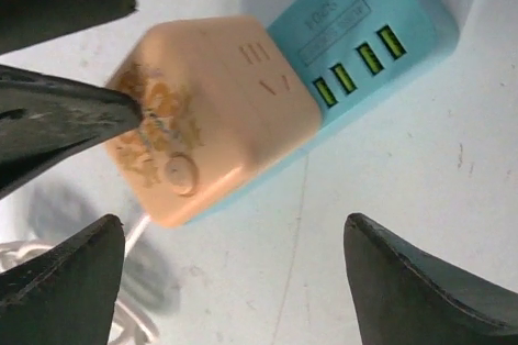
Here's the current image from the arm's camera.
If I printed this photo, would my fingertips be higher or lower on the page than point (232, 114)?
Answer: lower
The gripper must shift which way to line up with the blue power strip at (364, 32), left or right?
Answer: right
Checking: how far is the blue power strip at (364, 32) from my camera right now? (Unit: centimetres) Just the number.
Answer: 17.1
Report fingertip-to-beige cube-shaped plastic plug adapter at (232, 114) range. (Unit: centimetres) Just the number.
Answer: 3.4
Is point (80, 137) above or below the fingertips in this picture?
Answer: above
